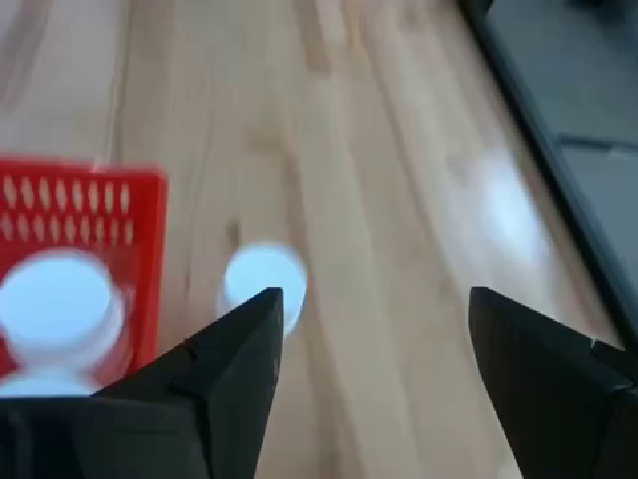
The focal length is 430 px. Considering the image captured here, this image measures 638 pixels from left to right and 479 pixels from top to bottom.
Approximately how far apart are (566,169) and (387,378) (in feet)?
0.89

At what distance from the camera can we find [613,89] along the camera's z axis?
2396mm

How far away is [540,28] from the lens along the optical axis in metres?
2.56

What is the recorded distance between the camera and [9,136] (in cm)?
27.3

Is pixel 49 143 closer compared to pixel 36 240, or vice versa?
pixel 36 240

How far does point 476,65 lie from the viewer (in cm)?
46.4

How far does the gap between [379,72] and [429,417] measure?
1.011ft

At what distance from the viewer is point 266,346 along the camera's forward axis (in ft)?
0.28

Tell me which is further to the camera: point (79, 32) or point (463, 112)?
point (463, 112)

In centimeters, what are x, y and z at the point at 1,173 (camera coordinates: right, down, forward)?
(-14.3, -3.0, 20.4)

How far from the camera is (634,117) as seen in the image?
229.4 centimetres

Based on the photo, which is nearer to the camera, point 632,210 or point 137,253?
point 137,253

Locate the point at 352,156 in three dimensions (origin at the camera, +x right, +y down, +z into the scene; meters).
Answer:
(0.027, -0.066, 0.341)

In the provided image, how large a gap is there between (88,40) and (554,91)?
244.0 centimetres

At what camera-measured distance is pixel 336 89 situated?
1.240 feet

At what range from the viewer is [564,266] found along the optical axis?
34.1cm

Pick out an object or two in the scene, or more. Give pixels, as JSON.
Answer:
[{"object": "lone bottle", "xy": [265, 281]}]

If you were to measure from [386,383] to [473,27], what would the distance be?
17.27 inches
